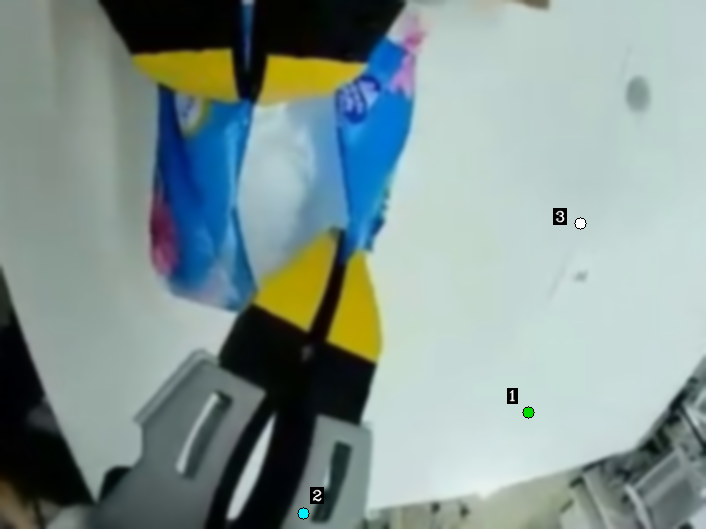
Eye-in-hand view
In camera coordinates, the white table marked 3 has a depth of 432 millimetres.
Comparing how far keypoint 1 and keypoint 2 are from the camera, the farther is keypoint 1.
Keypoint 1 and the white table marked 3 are 318 millimetres apart.
